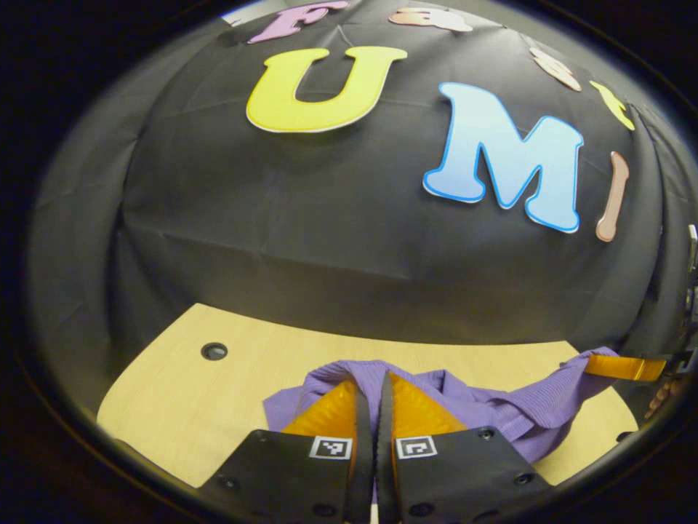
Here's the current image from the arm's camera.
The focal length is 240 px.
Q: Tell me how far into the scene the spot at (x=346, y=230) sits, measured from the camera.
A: 17.4 inches
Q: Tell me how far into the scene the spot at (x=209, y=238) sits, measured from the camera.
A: 19.0 inches
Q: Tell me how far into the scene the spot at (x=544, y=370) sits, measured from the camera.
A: 14.7 inches
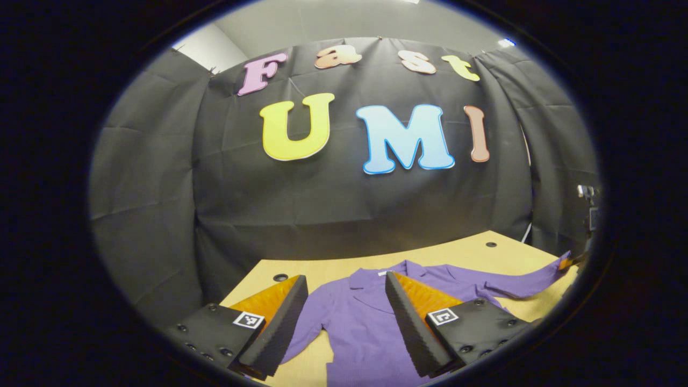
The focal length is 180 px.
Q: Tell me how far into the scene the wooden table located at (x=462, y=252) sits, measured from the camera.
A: 21.9 inches
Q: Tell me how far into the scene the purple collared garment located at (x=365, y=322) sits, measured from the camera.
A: 11.9 inches
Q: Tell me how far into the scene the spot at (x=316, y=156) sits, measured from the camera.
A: 26.3 inches
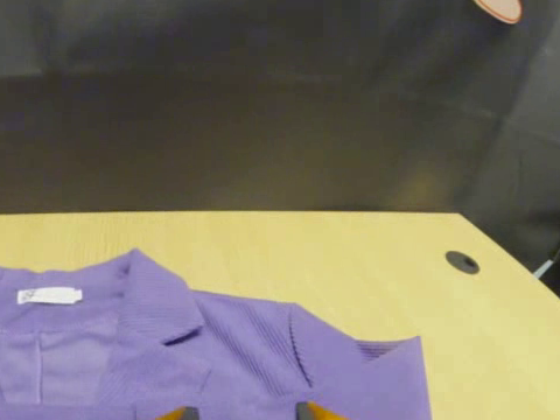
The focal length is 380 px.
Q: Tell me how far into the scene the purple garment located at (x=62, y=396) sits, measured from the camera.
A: 7.5 inches
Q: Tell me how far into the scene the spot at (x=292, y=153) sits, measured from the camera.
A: 18.0 inches
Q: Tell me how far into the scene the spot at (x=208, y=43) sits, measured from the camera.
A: 13.7 inches
